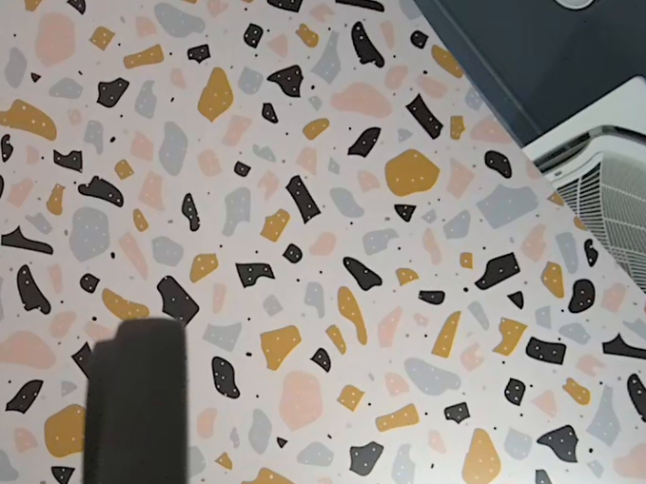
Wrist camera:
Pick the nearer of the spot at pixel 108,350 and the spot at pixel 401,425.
spot at pixel 108,350
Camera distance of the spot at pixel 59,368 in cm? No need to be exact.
68
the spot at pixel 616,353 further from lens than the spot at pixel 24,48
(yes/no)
Yes
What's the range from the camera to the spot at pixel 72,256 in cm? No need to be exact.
70
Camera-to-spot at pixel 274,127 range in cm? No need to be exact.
81
